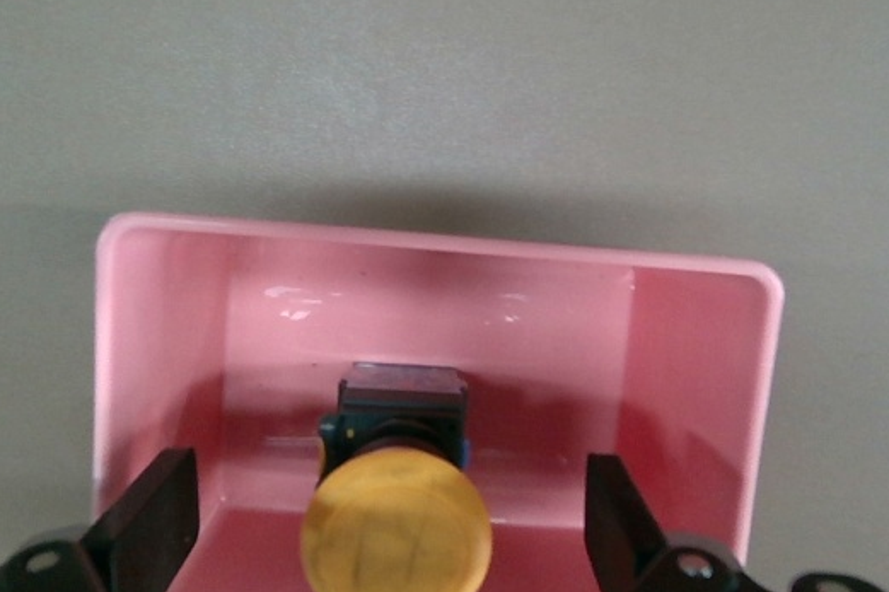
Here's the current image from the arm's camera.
**To push the pink tray seen at (234, 325) off the nearer of the photo's left and right edges, which side of it do I poke, right or left?
A) right B) left**
A

**Which way, right or left, is the correct direction to pan the camera to centre the pink tray seen at (234, 325)?
A) left B) right**
A

